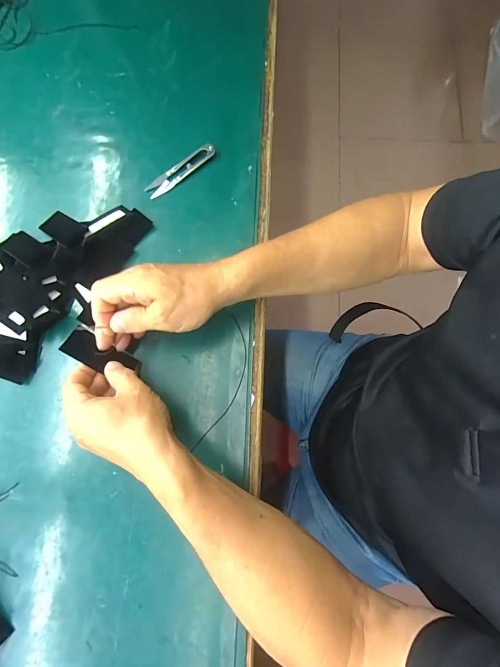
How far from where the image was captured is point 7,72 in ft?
1.507

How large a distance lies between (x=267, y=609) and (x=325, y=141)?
1.958 meters

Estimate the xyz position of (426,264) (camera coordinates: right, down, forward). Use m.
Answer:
(0.190, -0.074, 0.359)

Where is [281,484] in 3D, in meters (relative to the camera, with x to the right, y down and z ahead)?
(0.063, 0.306, 0.674)

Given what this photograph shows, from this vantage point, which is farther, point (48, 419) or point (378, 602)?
point (48, 419)

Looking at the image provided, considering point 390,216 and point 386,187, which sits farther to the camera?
point 386,187

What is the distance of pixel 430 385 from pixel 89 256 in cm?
38.4

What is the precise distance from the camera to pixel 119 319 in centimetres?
31.6

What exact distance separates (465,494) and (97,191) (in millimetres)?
491

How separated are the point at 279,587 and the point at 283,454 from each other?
0.852 metres

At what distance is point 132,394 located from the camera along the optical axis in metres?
0.298

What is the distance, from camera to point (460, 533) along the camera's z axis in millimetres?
217

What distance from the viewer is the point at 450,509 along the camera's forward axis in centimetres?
22.4

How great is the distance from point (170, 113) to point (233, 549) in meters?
0.511

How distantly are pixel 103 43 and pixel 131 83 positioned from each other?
85 millimetres

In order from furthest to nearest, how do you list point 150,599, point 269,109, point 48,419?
point 269,109 → point 48,419 → point 150,599

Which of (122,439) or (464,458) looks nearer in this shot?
(464,458)

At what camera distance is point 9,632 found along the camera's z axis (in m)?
0.320

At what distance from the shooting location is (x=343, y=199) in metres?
1.483

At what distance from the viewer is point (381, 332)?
0.601 m

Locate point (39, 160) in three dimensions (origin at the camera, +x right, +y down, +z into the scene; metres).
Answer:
(-0.274, -0.226, 0.435)

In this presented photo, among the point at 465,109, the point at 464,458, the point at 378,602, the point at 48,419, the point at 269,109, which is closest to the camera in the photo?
the point at 464,458

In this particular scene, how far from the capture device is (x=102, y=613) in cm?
32.3
